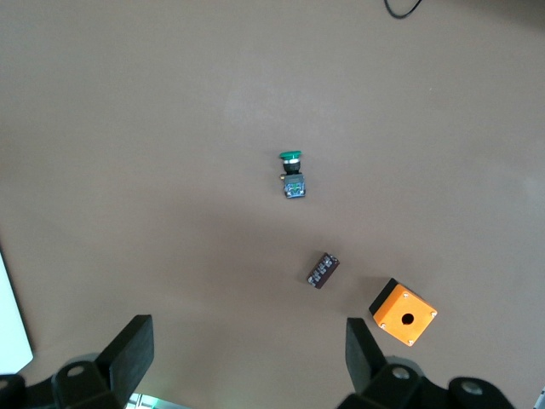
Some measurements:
what depth is the spot at pixel x=518, y=25 at
In cm, please. Round it. Leave out the unit.
56
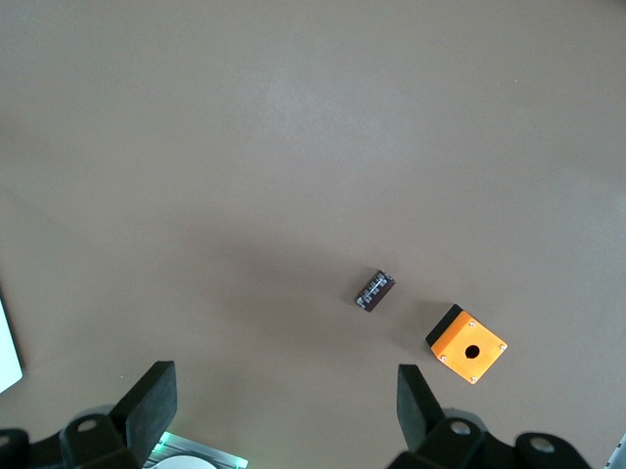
what depth is the spot at pixel x=259, y=390 at
In cm, please. Round it. Leave out the unit.
63
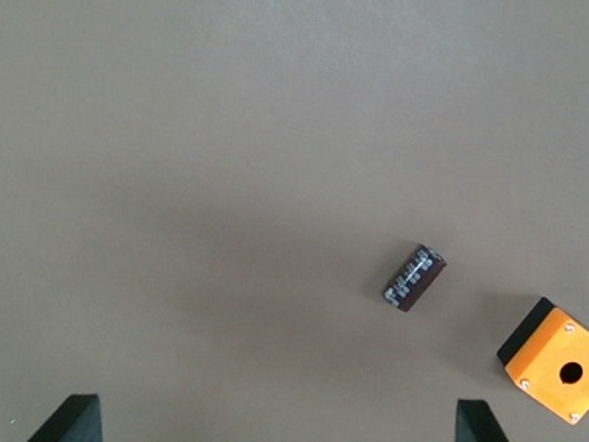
what depth is the spot at pixel x=39, y=249 at
In cm, please. Round it. Leave out the unit.
61
